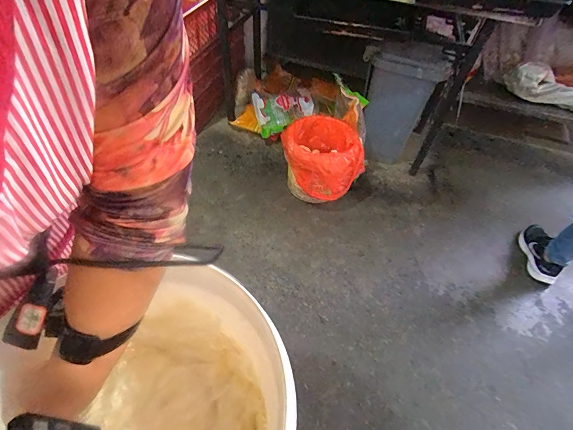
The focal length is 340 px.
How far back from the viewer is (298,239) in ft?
4.34

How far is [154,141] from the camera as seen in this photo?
9.22 inches

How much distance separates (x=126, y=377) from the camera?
44.8cm

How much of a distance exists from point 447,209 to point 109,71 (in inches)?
62.16

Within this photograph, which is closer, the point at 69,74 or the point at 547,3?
the point at 69,74

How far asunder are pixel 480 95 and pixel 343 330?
1.60 metres

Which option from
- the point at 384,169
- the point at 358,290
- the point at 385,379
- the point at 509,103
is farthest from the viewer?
the point at 509,103

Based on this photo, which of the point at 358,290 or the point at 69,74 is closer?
the point at 69,74

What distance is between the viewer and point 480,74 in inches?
75.95

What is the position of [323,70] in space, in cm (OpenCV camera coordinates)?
(18.4, -72.9, 169.9)

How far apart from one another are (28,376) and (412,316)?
1078 millimetres

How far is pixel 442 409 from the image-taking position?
98.2 centimetres

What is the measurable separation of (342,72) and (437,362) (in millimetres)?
1270

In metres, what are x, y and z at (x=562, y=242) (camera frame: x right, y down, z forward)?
(0.988, 0.099, 1.248)

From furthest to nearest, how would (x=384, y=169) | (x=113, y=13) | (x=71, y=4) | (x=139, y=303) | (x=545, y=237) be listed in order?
1. (x=384, y=169)
2. (x=545, y=237)
3. (x=139, y=303)
4. (x=113, y=13)
5. (x=71, y=4)

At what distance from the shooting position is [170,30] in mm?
202

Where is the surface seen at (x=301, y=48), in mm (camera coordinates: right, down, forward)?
(75, -883, 1779)

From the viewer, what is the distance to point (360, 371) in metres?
1.03

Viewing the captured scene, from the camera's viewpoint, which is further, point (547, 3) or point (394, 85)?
point (394, 85)

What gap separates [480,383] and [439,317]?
209 millimetres

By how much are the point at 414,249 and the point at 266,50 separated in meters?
1.39

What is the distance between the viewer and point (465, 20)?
4.356 ft

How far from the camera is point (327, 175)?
4.200ft
